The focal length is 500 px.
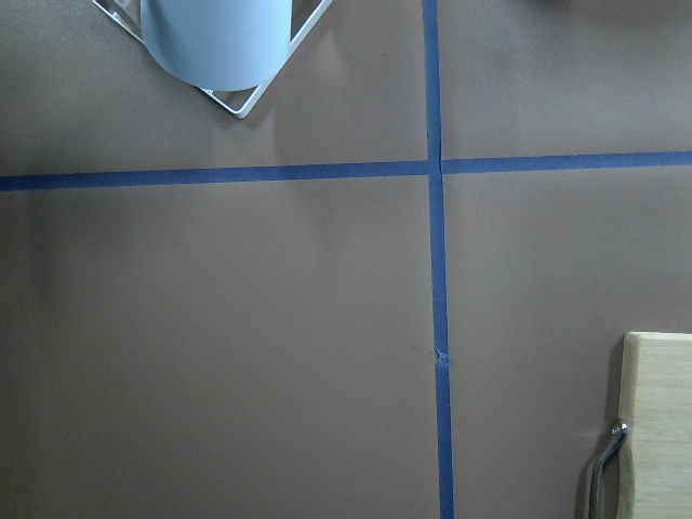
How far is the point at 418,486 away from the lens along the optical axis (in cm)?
35.9

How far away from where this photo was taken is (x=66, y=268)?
348 mm

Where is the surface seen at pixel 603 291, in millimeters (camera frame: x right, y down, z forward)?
(183, 21, 357)

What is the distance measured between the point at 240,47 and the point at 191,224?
14.8 cm

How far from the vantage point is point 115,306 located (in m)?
0.350

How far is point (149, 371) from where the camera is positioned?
0.352 metres

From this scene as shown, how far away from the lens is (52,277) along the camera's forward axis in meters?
0.348

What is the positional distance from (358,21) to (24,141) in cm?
24.4

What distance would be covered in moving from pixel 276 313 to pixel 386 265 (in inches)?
3.32

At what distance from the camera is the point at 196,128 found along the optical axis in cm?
34.7

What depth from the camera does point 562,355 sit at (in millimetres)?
358

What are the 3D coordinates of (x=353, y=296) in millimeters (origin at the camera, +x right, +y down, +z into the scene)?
(5, 24, 353)

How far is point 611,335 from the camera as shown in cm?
35.8

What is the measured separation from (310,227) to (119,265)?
135 mm

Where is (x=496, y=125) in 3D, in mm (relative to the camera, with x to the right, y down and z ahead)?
(105, -96, 352)

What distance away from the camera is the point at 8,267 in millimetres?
347

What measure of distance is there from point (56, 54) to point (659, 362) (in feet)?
1.524

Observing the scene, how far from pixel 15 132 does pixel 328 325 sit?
0.831ft
